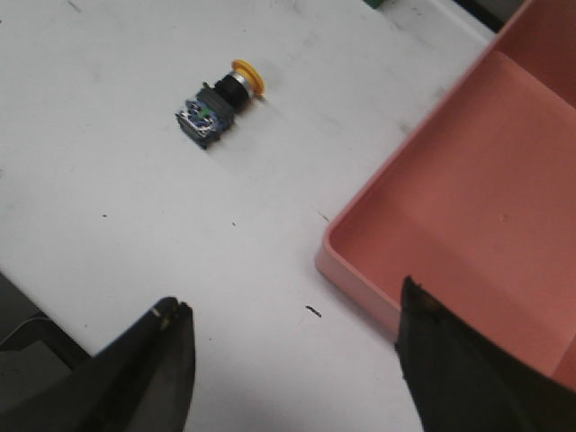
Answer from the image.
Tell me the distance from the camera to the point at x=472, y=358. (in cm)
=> 7.9
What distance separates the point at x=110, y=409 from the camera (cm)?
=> 6.9
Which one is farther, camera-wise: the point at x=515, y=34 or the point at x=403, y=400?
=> point at x=515, y=34
